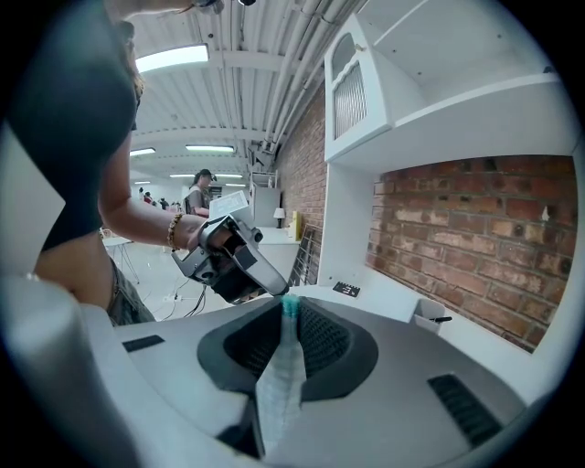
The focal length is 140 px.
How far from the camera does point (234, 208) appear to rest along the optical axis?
200 mm

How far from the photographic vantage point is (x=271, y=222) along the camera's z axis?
274.8cm

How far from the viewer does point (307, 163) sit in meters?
1.518

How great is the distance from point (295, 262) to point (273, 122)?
244.9 centimetres

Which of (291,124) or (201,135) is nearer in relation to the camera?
(291,124)

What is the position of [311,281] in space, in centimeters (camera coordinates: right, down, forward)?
(19.0, 49.8, 129.9)

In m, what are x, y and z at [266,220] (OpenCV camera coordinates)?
(-0.514, -0.218, 2.734)

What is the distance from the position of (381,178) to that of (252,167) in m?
4.113

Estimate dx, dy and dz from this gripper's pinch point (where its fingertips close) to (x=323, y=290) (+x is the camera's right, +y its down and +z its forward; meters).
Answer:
(0.135, 0.188, 0.424)

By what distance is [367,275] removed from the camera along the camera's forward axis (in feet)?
1.847

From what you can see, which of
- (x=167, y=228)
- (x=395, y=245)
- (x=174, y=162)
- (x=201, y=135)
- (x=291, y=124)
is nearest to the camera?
(x=167, y=228)

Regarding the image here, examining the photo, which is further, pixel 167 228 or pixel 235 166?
pixel 235 166

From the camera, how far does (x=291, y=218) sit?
2160 mm

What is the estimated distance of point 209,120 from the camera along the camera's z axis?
225.5 centimetres

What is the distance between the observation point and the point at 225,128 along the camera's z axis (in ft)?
8.602

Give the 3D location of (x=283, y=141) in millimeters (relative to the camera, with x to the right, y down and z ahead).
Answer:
(-194, -2166, 2945)

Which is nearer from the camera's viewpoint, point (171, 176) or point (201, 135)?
point (201, 135)

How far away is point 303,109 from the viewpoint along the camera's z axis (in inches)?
62.90

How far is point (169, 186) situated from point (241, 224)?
5748 mm

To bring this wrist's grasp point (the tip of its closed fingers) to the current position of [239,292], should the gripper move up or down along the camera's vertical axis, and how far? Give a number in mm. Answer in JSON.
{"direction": "down", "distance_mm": 40}

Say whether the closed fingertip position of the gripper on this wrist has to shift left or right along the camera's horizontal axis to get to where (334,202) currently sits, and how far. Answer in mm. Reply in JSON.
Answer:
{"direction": "right", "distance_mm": 172}

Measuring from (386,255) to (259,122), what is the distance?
3.407 m

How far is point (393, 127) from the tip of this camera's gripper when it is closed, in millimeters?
372

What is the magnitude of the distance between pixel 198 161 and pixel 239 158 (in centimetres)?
140.9

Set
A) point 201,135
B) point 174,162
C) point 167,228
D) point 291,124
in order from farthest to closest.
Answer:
point 174,162
point 201,135
point 291,124
point 167,228

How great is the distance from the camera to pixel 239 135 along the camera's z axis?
9.105ft

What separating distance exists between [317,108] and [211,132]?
2779 mm
